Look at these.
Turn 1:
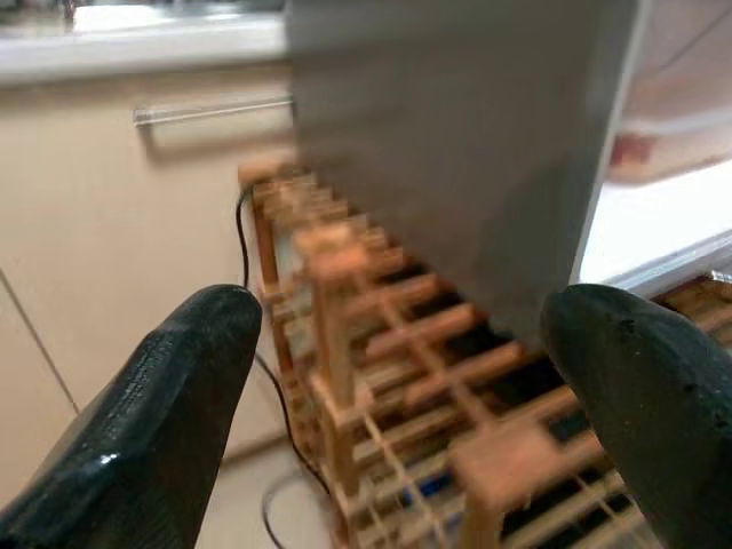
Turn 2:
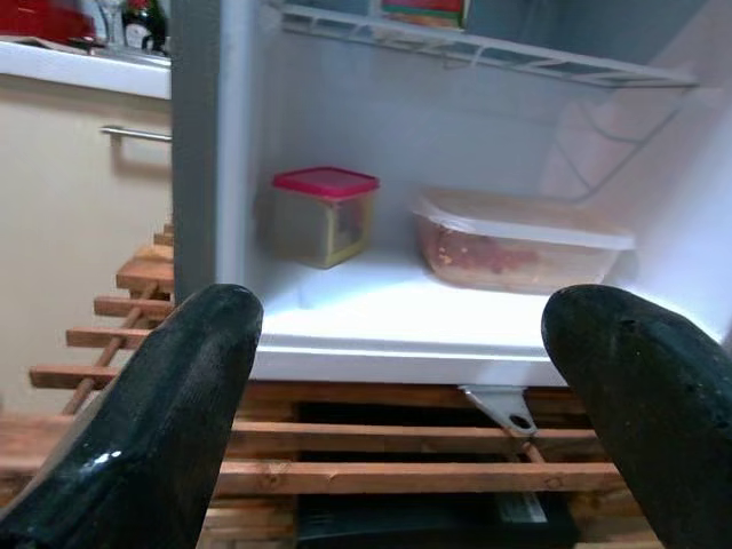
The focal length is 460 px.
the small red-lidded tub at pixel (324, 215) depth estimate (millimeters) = 369
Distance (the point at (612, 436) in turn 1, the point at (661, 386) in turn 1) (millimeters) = 21
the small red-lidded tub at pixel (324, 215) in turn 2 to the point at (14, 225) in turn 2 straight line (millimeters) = 525
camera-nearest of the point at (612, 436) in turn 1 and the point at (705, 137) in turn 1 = point at (612, 436) in turn 1
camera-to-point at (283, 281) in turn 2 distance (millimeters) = 340
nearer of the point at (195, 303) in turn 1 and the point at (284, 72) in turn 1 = point at (195, 303) in turn 1
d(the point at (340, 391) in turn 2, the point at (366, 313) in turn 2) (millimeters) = 56
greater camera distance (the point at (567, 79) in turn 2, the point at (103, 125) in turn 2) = point at (103, 125) in turn 2
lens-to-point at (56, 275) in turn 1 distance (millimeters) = 548
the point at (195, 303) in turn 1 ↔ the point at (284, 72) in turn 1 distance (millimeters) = 526
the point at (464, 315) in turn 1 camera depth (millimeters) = 335
